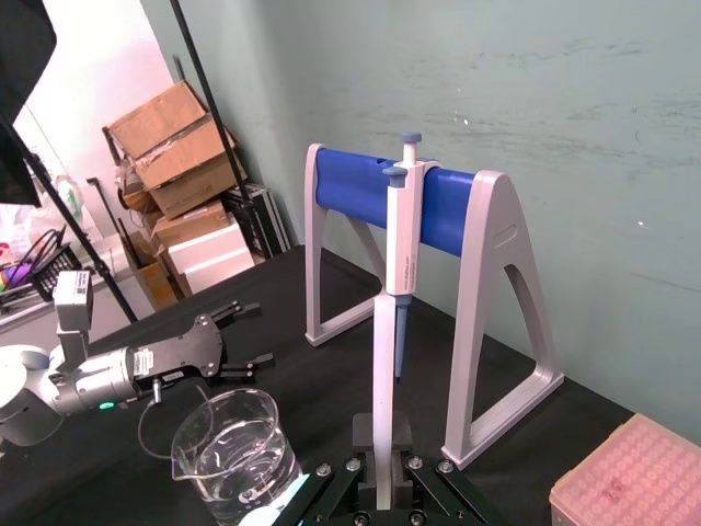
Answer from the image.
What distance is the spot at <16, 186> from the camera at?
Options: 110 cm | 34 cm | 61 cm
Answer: 110 cm
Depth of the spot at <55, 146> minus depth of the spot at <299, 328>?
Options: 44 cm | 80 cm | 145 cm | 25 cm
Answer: 145 cm
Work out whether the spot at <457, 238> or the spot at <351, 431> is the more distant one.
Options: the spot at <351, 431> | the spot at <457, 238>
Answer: the spot at <351, 431>
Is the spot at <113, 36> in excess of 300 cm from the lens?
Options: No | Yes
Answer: No
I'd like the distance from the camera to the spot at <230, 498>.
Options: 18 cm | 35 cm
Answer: 35 cm
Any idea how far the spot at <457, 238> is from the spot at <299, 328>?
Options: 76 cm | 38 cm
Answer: 38 cm
